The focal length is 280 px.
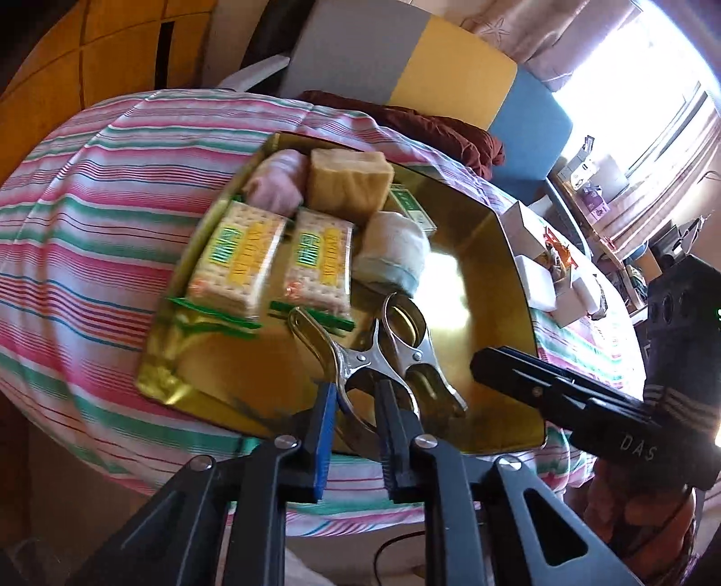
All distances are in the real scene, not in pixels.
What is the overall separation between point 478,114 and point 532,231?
77.0 centimetres

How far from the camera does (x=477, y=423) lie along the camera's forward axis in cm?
20.9

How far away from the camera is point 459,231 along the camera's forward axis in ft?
1.07

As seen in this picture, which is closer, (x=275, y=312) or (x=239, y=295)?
(x=239, y=295)

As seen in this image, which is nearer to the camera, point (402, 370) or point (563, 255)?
point (402, 370)

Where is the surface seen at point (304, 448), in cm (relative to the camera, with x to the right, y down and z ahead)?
(-1.5, 3.9, 7.4)

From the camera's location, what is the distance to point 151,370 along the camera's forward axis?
135 mm

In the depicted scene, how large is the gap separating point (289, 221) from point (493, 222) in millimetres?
239

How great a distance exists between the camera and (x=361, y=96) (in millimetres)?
739

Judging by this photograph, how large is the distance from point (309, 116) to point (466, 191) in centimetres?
28.6

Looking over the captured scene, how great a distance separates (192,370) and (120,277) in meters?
0.11

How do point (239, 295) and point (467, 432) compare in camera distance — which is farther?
point (467, 432)

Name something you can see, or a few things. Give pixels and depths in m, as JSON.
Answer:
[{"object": "metal clamp", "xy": [335, 352], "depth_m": 0.145}, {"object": "white sock roll", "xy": [392, 252], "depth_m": 0.213}, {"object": "pink roll", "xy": [277, 180], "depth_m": 0.208}, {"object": "tan block", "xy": [349, 185], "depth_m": 0.220}, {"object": "gold tray", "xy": [477, 333], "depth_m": 0.257}]

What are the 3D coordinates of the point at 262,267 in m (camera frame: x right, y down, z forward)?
(-0.063, -0.032, 0.181)

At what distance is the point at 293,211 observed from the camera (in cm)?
22.3

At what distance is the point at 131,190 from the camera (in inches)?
7.88

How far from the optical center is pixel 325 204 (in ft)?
0.76

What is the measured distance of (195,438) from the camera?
14.2 centimetres
